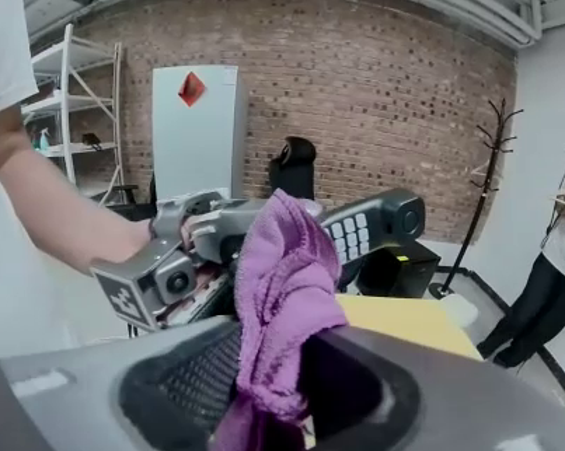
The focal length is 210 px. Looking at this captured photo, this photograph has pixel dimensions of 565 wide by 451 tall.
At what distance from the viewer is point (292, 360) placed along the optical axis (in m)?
0.084

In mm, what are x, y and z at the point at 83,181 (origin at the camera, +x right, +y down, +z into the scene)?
(-2318, -504, 1856)

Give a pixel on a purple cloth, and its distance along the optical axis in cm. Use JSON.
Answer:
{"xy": [281, 285], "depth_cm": 9.9}

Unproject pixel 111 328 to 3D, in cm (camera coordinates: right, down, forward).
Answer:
(-112.4, 69.8, 108.3)

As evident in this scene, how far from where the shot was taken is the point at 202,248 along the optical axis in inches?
6.51

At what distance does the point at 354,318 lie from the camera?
0.523 metres

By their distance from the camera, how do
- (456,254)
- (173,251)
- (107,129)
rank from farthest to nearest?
(456,254), (107,129), (173,251)

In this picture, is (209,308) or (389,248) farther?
(389,248)

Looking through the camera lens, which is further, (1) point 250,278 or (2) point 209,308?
(2) point 209,308

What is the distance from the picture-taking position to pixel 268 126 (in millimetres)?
1645

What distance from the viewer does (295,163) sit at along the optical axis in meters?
1.280

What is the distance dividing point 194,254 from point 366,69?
1.940 meters

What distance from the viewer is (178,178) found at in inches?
47.70

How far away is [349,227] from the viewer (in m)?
0.162

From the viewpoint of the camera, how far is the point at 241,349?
0.088 metres

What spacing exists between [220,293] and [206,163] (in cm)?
117.6

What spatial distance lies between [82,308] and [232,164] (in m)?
1.531

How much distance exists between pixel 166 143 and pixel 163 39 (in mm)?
1232
